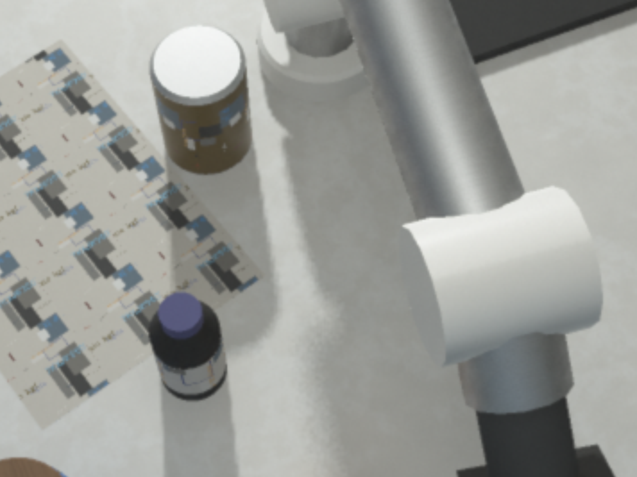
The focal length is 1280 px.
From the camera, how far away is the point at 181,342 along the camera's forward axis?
2.891ft

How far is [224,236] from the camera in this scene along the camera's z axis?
102.1 centimetres

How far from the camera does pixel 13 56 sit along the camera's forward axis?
110.7 cm

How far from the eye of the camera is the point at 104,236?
3.352ft

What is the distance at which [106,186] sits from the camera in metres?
1.044

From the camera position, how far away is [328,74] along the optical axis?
105.3 cm

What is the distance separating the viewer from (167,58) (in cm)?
97.0

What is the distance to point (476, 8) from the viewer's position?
111.3 cm
